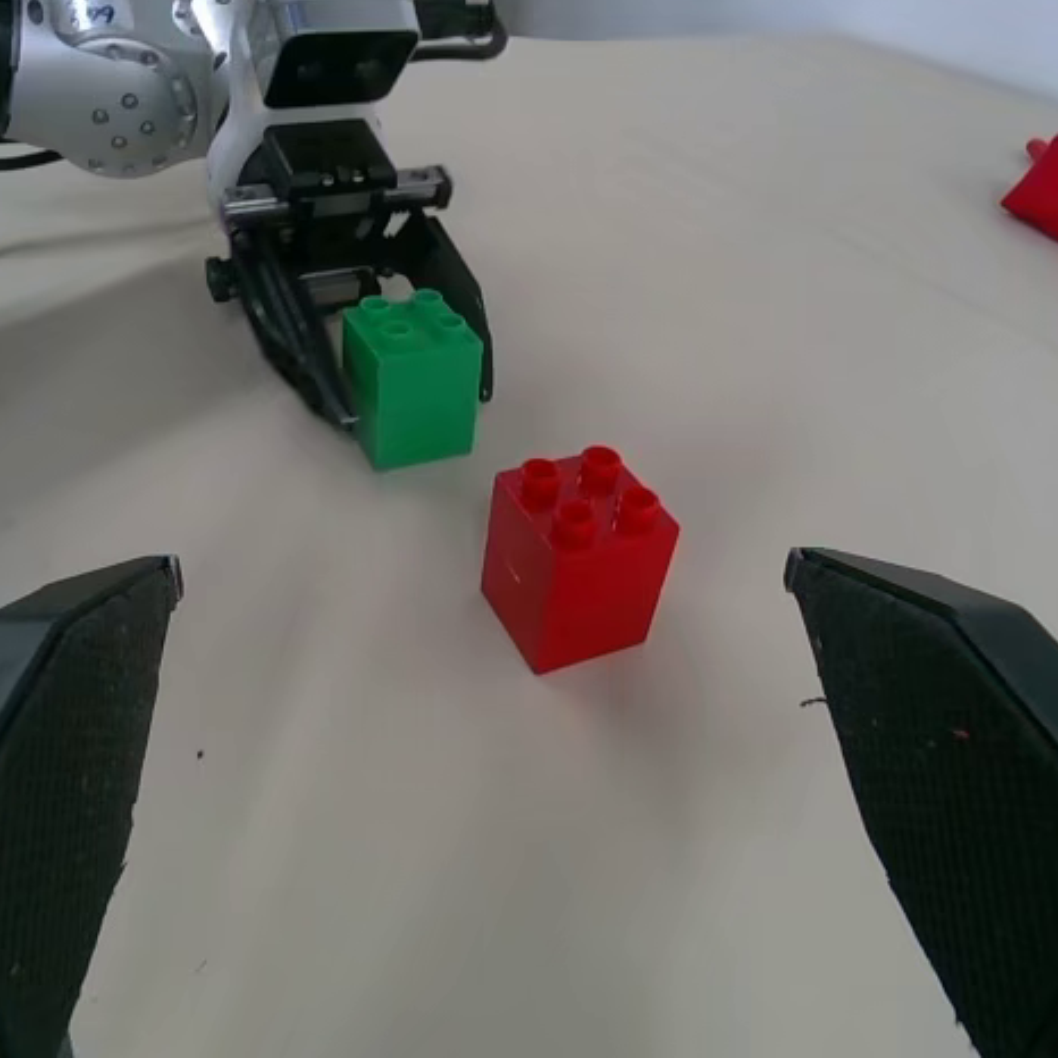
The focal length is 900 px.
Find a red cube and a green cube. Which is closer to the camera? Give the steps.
Red cube: pixel (580, 536), depth ≈ 18.7 cm
Green cube: pixel (412, 355), depth ≈ 24.0 cm
Compare the depths: 18.7 < 24.0
Answer: red cube
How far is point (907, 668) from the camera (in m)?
0.080
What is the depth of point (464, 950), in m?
0.163
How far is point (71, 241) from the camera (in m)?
0.371
